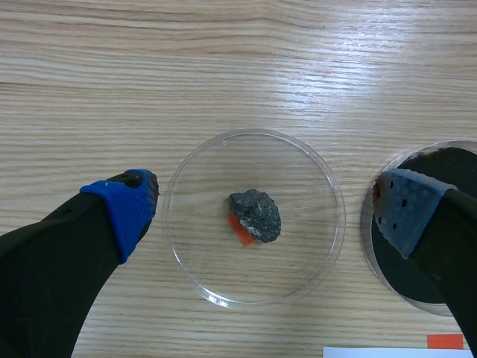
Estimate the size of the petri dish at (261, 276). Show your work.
Physical size ≈ 9.8 cm
Edge pixels: (204, 143), (305, 294)
Size in pixels = √((305 - 204)² + (294 - 143)²) = 182 px
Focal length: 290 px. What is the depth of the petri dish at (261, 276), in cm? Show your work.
Distance from the camera = focal length · physical size / size in pixels = 290 · 9.8 / 182 = 15.6 cm
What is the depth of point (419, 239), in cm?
8.8
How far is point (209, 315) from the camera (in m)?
0.157
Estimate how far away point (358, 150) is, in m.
0.158
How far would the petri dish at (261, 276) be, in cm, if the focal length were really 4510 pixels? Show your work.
Distance from the camera = focal length · physical size / size in pixels = 4510 · 9.8 / 182 = 242.8 cm
